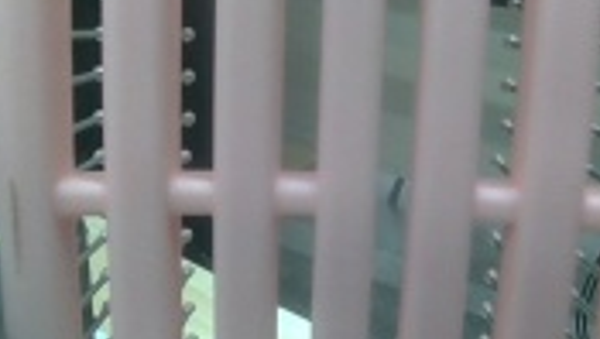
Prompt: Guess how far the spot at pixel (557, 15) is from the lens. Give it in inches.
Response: Approximately 2.5 in

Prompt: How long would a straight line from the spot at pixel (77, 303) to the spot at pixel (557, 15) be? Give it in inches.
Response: Approximately 2.0 in

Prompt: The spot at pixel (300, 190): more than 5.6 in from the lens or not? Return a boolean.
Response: False

